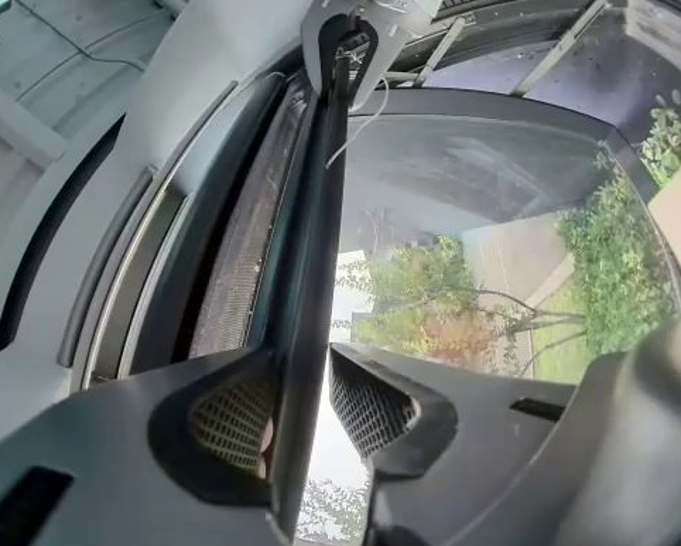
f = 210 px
[request] Please report the distance between the lens and the point at (141,173).
[reply] approx. 51.7 cm
[request] How far does the bar at (318,232) lie from the point of view of this shot?
[reply] approx. 12.3 cm
[request] Is the point at (338,379) further away from the camera than the point at (171,60)? (Y/N)
[reply] N
[request] Is the point at (273,326) out past 6 cm from the camera? (Y/N)
[reply] Y
